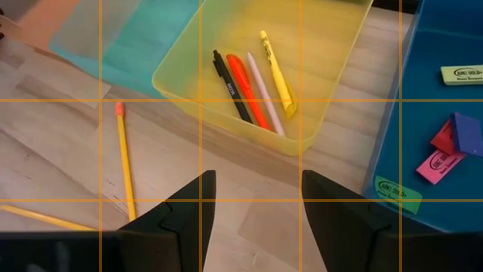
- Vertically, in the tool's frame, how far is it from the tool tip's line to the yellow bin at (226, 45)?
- A correction of 55 millimeters up.
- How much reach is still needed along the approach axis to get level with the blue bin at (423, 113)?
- That'd be 161 millimeters.
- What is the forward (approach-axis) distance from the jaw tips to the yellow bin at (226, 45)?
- I'd say 285 millimeters.
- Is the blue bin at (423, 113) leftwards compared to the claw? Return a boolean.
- false
